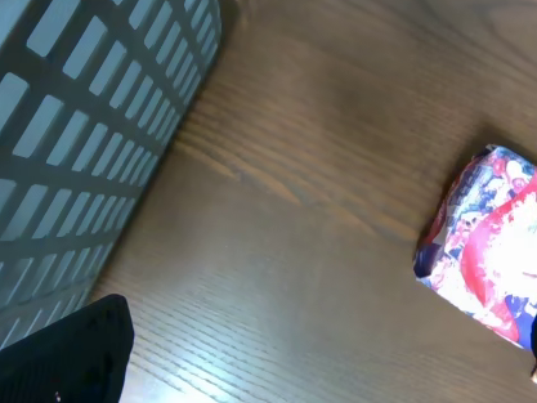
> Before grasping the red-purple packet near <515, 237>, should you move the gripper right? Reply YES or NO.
YES
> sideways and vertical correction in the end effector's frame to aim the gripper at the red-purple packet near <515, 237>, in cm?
The alignment correction needed for the red-purple packet near <515, 237> in the gripper's own frame is 14.3 cm right and 11.5 cm down.
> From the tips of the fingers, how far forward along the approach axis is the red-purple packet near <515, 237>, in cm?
The red-purple packet near <515, 237> lies ahead of the gripper tips, along the gripper axis, by 19.7 cm.
